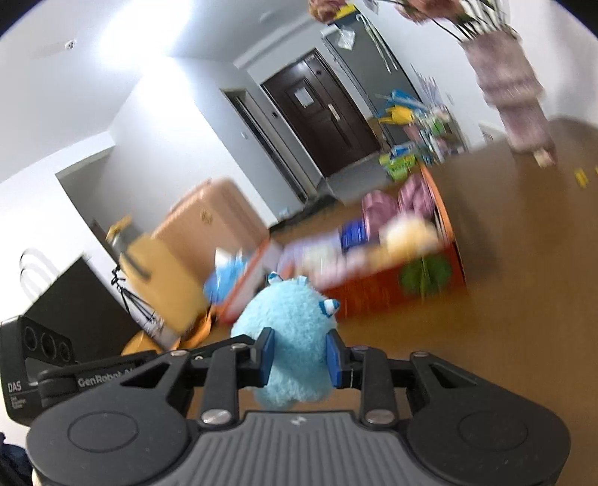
Q1. Depth of pixel (275, 119) from the viewer, in m?
A1. 4.05 meters

Q2. Find the depth of the orange box at (378, 288). Measure in m.
A2. 0.27 meters

